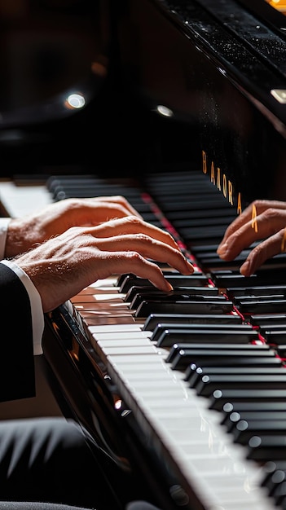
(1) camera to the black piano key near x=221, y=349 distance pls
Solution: The black piano key near x=221, y=349 sits about 41.5 inches away.
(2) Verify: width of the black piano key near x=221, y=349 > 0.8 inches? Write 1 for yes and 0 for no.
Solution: 0
